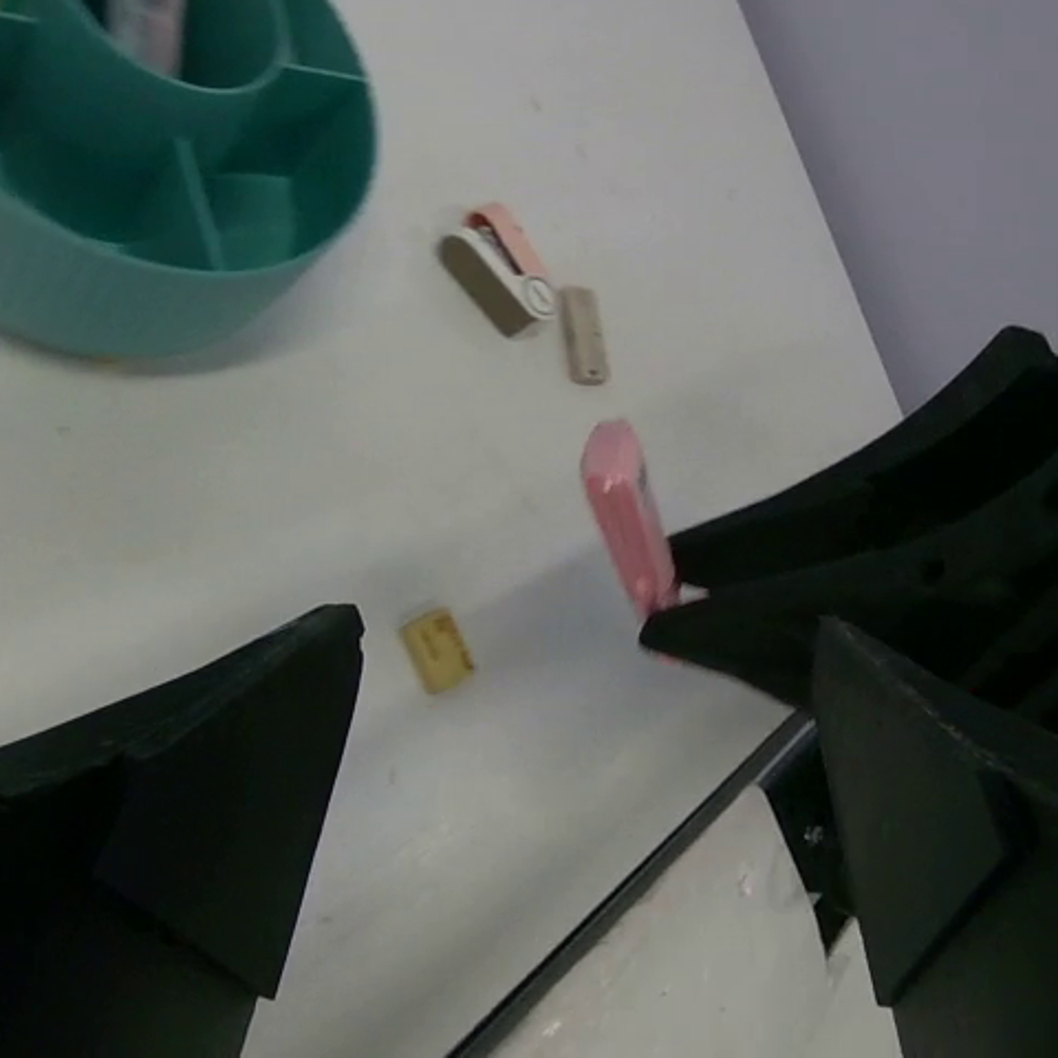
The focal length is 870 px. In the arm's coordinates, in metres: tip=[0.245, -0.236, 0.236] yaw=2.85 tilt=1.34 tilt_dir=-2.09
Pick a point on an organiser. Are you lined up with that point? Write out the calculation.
Organiser: pixel (109, 208)
Where the gripper would land, going straight down: (173, 747)
Error right in the image: about -0.066 m
Error up in the image: about 0.161 m
Image right, in the arm's axes = (cos(yaw), sin(yaw)) = (cos(2.85), sin(2.85)) = (-0.958, 0.287)
Image up, in the arm's axes = (-sin(yaw), cos(yaw)) = (-0.287, -0.958)
Move = error right * image right + error up * image up = -0.066 * (-0.958, 0.287) + 0.161 * (-0.287, -0.958) = (0.017, -0.173) m
Target = tip + move = (0.245, -0.236) + (0.017, -0.173) = (0.262, -0.409) m
Length of the move = sqrt(0.017^2 + (-0.173)^2) = 0.174 m
Lined up (within 0.02 m)? 0.174 >= 0.02, so no
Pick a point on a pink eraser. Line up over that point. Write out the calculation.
Pink eraser: pixel (611, 463)
Where the gripper would land, going straight down: (173, 747)
Error right in the image: about 0.030 m
Error up in the image: about 0.052 m
Image right, in the arm's axes = (cos(yaw), sin(yaw)) = (cos(2.85), sin(2.85)) = (-0.958, 0.287)
Image up, in the arm's axes = (-sin(yaw), cos(yaw)) = (-0.287, -0.958)
Move = error right * image right + error up * image up = 0.030 * (-0.958, 0.287) + 0.052 * (-0.287, -0.958) = (-0.044, -0.041) m
Target = tip + move = (0.245, -0.236) + (-0.044, -0.041) = (0.201, -0.277) m
Length of the move = sqrt((-0.044)^2 + (-0.041)^2) = 0.060 m
Already lined up (within 0.02 m)? 0.060 >= 0.02, so no
